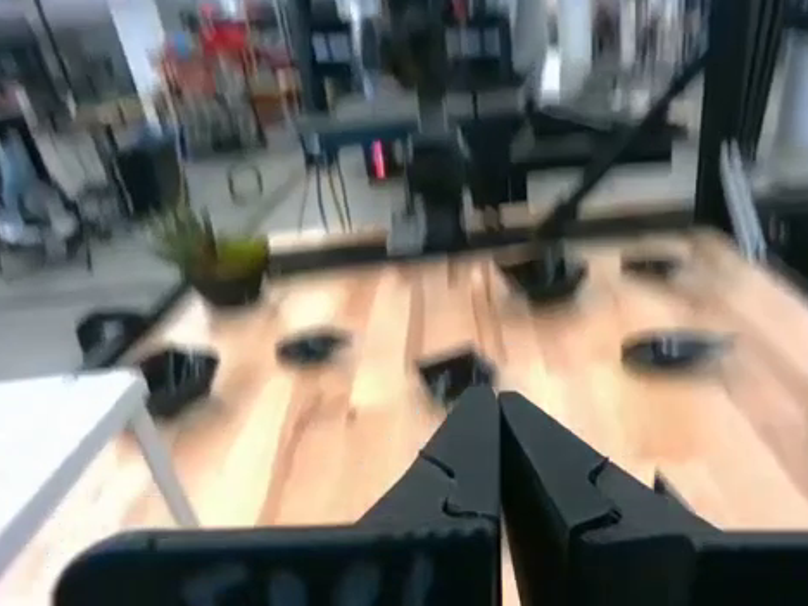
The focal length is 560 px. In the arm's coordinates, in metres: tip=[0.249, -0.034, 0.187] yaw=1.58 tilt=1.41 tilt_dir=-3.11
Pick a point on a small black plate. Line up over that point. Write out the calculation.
Small black plate: pixel (306, 347)
Where the gripper would land: below the picture
Error right in the picture ≈ -0.165 m
Error up in the picture ≈ 0.338 m
Picture right, in the arm's axes = (cos(yaw), sin(yaw)) = (cos(1.58), sin(1.58)) = (-0.009, 1.000)
Picture up, in the arm's axes = (-sin(yaw), cos(yaw)) = (-1.000, -0.009)
Move = error right * picture right + error up * picture up = -0.165 * (-0.009, 1.000) + 0.338 * (-1.000, -0.009) = (-0.337, -0.168) m
Goal = tip + move = (0.249, -0.034) + (-0.337, -0.168) = (-0.088, -0.202) m
Length of the move = sqrt((-0.337)^2 + (-0.168)^2) = 0.377 m
Lined up before the move (within 0.02 m)? 0.377 >= 0.02, so no
